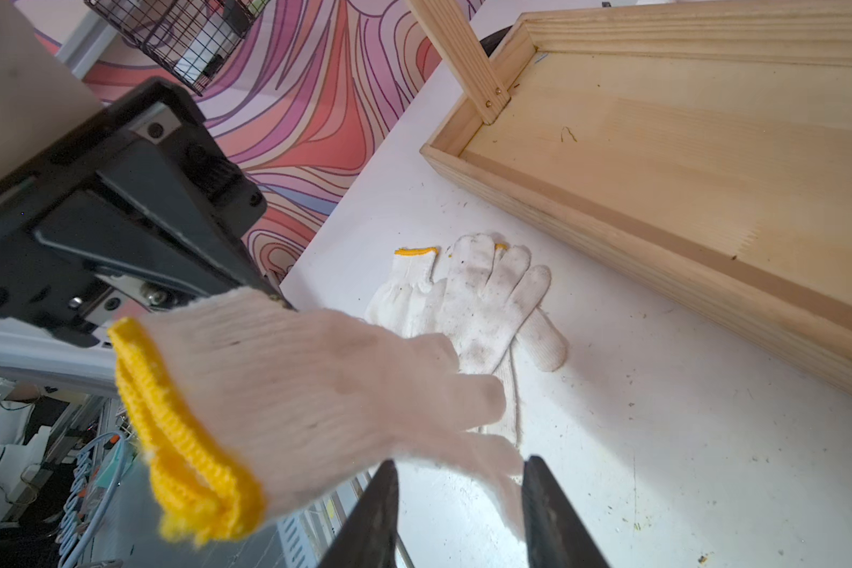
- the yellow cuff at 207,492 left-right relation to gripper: Left.
